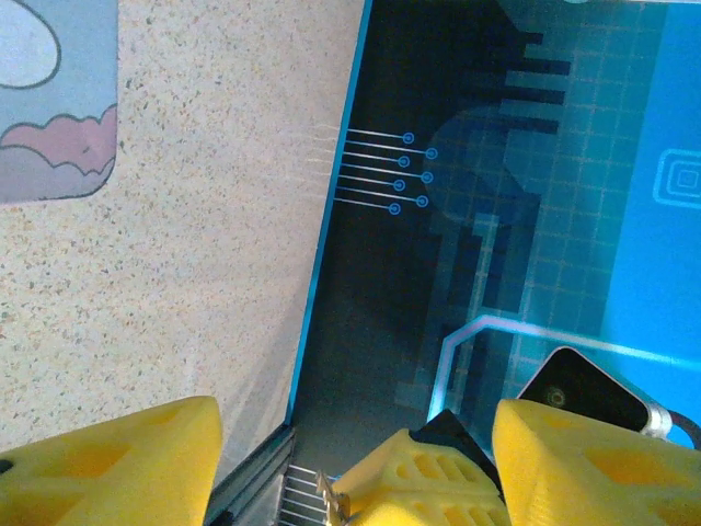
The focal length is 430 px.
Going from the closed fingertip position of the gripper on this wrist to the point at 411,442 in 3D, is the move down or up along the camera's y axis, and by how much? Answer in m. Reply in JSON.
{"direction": "down", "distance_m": 0.029}

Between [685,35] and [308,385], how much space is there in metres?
0.732

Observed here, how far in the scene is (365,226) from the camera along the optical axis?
664 millimetres

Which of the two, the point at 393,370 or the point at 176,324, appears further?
the point at 393,370

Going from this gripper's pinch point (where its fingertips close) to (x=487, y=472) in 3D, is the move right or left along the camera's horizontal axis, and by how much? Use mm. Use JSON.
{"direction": "right", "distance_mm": 52}

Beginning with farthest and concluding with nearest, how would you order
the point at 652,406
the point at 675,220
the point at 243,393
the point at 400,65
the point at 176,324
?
the point at 400,65 > the point at 675,220 > the point at 243,393 > the point at 176,324 > the point at 652,406

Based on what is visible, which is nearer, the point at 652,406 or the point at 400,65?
the point at 652,406

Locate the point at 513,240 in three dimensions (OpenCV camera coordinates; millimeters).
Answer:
(236, -32, 618)

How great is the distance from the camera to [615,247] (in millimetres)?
589

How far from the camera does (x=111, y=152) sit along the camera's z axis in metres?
0.125

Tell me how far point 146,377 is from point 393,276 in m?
0.424

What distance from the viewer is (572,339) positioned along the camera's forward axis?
59.7 cm

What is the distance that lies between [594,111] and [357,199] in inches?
14.23

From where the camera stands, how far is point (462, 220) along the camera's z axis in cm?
63.4

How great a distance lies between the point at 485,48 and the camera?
0.634 meters

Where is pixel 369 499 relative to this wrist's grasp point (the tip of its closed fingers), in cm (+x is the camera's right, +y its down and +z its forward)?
(0.4, 3.2, 2.5)

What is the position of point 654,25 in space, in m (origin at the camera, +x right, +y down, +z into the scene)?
(0.421, -0.328, 0.585)

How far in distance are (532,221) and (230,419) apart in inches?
18.82

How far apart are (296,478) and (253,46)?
24.15 inches

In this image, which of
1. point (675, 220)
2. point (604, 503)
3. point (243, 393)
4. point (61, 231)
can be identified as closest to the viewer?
point (604, 503)

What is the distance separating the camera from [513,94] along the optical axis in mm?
624

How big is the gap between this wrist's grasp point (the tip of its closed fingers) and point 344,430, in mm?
609

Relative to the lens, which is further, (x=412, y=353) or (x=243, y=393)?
(x=412, y=353)

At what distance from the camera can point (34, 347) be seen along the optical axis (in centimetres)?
19.7

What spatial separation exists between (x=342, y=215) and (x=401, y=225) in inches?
3.71

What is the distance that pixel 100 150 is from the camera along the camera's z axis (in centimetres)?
12.1

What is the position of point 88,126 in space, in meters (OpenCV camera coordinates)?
(-0.072, -0.037, 0.116)
